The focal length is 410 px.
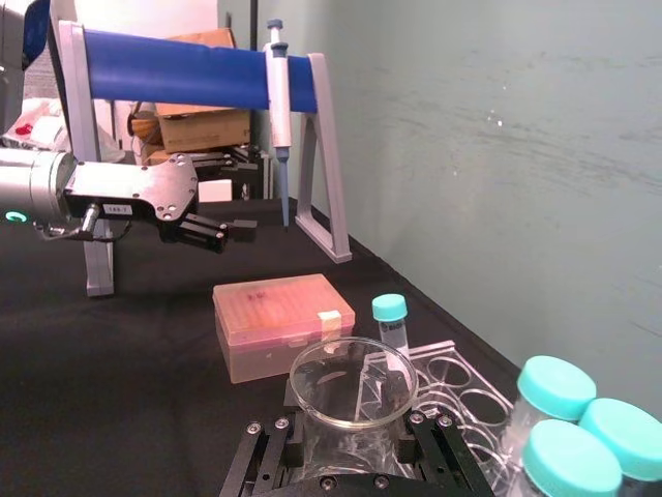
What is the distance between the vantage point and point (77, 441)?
28.5cm

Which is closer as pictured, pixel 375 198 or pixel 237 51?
pixel 237 51

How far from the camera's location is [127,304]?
44.1 centimetres

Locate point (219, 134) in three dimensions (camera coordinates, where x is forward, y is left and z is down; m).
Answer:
(1.628, 0.437, -0.462)

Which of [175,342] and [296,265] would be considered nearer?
[175,342]

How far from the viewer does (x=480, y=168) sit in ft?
2.472

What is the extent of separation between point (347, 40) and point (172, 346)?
3.250 ft

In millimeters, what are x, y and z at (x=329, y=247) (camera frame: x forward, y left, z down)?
(605, -1, -2)

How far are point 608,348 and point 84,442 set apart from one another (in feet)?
2.143

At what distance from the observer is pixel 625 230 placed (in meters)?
0.546

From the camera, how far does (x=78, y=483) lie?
258mm

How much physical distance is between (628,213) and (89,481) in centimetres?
65.3

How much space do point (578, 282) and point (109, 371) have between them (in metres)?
0.630

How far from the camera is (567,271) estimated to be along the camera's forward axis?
629 millimetres

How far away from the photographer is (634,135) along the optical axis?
1.712 ft

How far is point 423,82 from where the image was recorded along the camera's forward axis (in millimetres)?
858

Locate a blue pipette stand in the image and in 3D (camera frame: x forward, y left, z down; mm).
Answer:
[196, 72], at (449, 148, -196)

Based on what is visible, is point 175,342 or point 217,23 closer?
point 175,342
